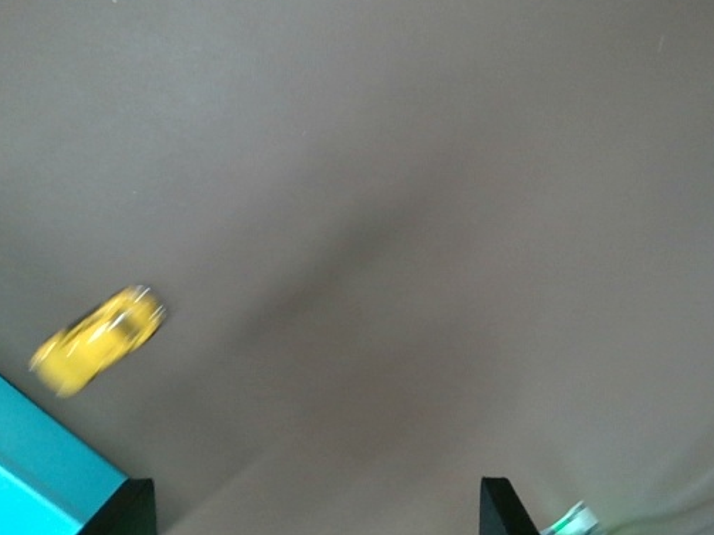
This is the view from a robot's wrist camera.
### How far from the camera would you say the spot at pixel [27, 9] is (m)? Digits only.
0.409

### Tell me how far into the scene the spot at pixel [229, 500] sits, measured from the camera. I need it in m. Digits only.
0.546

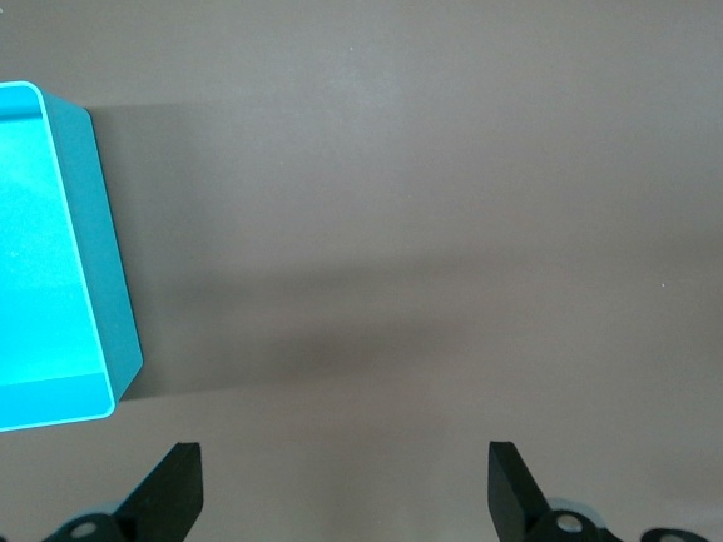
### How far from the camera would you say the spot at pixel [544, 35] is (m)? Digits only.
0.525

### Tell me how far into the scene the spot at pixel [152, 453] sits, measured from the camera. I need it in m. Digits only.
0.616

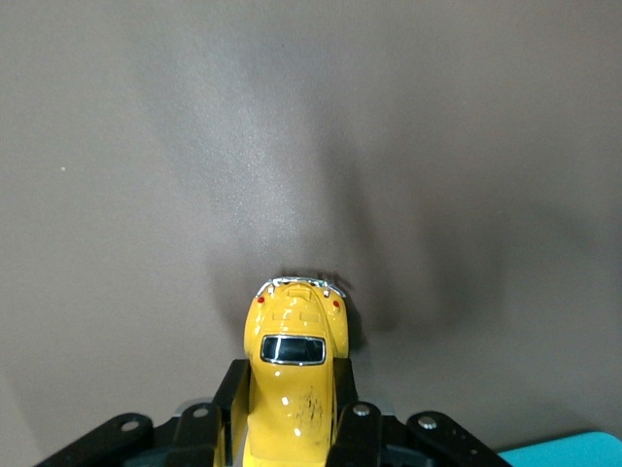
### How far from the camera would you say the spot at pixel [529, 219] is (m)? Digits only.
0.166

### Tell me how far into the scene the spot at pixel [306, 194] sits, measured from the camera. I need it in m. Digits only.
0.170

